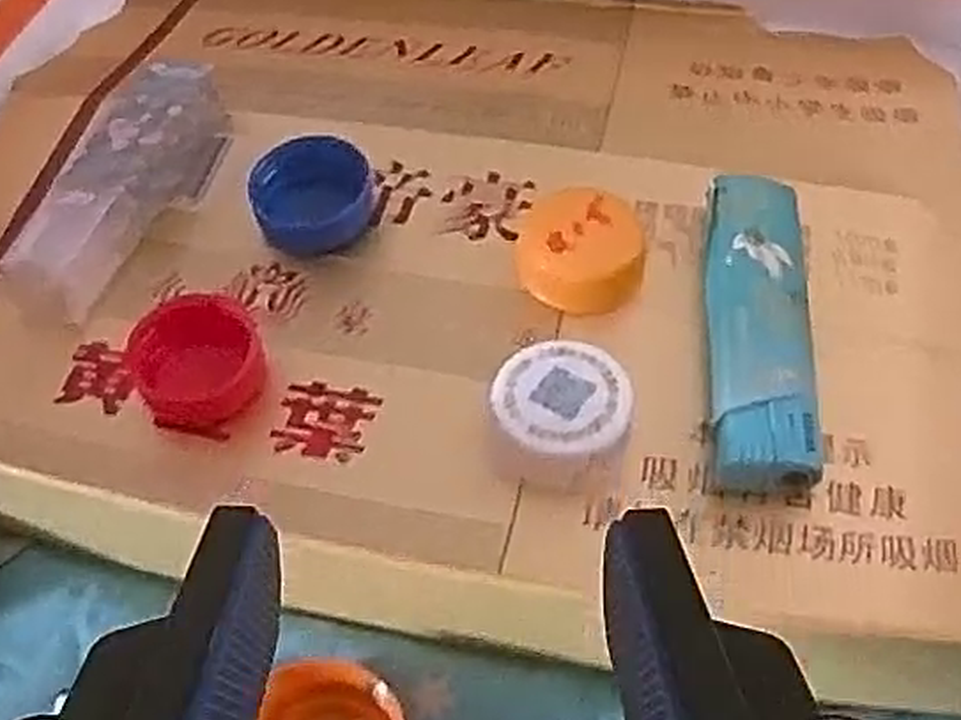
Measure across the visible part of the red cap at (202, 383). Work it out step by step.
Real span ≈ 3.5 cm
Edge pixels: (173, 297), (221, 440)
Span in the image = √((221 − 173)² + (440 − 297)²) = 151 px
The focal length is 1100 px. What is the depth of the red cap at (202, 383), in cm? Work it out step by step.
Distance from the camera = focal length × real span ÷ span in the image = 1100 × 3.5 ÷ 151 = 25.5 cm
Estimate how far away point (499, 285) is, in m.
0.256
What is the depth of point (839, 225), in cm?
26.1
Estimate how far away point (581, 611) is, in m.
0.172
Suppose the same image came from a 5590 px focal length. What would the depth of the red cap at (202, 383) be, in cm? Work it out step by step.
Distance from the camera = focal length × real span ÷ span in the image = 5590 × 3.5 ÷ 151 = 129.6 cm
